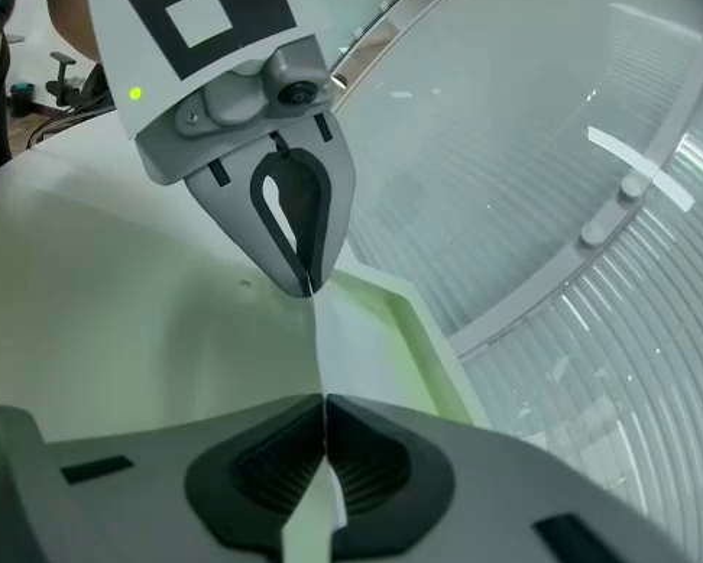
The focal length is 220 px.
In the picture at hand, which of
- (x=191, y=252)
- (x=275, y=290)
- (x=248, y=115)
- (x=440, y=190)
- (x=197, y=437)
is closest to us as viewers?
(x=197, y=437)

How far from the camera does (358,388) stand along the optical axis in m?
0.199

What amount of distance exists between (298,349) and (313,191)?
13.5 centimetres

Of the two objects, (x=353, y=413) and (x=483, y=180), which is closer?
(x=353, y=413)

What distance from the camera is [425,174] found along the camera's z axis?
1.406 feet

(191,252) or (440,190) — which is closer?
(191,252)

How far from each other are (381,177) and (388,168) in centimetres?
2.8

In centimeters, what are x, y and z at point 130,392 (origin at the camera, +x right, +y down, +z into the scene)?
(-12.8, 6.6, 8.2)

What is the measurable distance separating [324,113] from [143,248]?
0.577ft

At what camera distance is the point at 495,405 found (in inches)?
9.63

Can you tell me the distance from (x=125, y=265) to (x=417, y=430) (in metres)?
0.212

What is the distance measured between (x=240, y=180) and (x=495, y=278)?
1.105 feet

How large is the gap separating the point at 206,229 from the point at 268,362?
0.501 feet

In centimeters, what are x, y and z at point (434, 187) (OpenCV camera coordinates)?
(16.7, -18.5, 40.8)

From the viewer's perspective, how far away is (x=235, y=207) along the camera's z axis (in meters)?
0.098

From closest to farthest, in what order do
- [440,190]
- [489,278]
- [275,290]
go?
[275,290] → [489,278] → [440,190]

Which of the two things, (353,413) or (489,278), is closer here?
(353,413)

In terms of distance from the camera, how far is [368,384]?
0.691ft

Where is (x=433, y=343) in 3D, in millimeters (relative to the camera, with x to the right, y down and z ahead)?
(99, 74, 253)

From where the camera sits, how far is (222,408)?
117 mm

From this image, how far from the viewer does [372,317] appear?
0.919ft

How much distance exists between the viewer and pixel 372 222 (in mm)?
505

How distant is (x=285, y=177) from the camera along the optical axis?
0.139 meters
